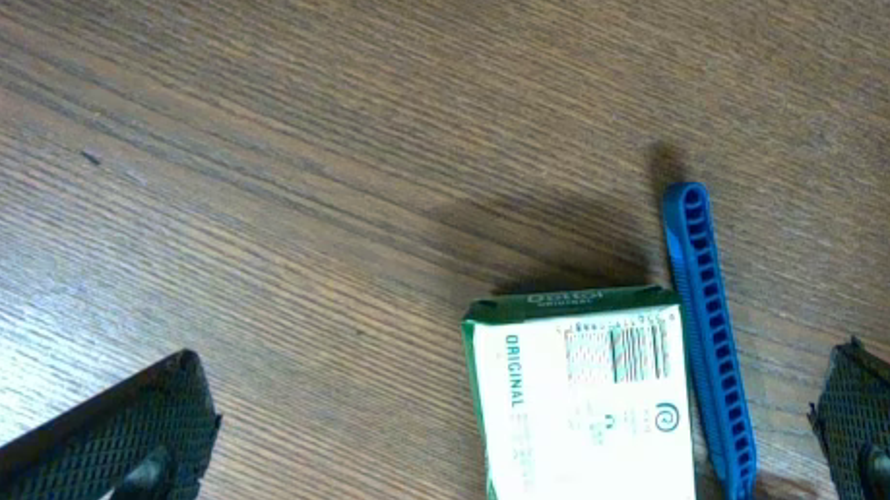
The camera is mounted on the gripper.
**Question:** The blue comb-like strip at pixel x=685, y=198 and the green-and-white carton at pixel x=578, y=375, which one is more close to the robot fingers?
[A] the green-and-white carton
[B] the blue comb-like strip
**Answer:** [A] the green-and-white carton

